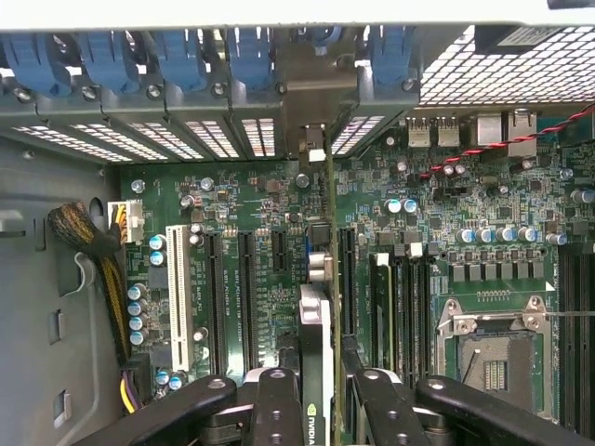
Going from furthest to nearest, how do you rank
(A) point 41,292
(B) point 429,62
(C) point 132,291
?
1. (C) point 132,291
2. (A) point 41,292
3. (B) point 429,62

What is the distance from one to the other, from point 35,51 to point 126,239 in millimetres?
118

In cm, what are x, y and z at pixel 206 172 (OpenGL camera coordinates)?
(-5.5, 3.4, -22.5)

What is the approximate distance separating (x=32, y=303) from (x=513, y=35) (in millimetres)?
193

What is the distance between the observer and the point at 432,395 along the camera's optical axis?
0.095 meters

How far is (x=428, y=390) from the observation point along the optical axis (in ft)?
0.319

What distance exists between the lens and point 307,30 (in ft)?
0.355

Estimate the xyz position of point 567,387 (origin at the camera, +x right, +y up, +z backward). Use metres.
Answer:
(0.178, -0.105, -0.238)

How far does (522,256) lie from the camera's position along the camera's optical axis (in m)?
0.234

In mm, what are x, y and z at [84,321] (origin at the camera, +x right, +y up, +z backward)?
(-111, -49, -189)

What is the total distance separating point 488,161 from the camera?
0.732 feet

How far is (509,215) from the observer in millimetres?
233

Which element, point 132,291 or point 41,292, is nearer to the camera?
point 41,292

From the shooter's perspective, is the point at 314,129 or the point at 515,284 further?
the point at 515,284

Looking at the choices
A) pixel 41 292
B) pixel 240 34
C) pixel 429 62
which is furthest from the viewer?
pixel 41 292

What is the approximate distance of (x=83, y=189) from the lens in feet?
0.630

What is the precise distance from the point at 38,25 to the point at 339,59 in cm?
7.8

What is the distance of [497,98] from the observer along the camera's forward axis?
18.4cm

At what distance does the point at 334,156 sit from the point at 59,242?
0.152m

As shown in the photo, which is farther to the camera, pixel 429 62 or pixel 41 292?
pixel 41 292

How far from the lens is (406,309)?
23.0cm

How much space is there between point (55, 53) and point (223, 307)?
159 mm

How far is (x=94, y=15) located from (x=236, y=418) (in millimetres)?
99
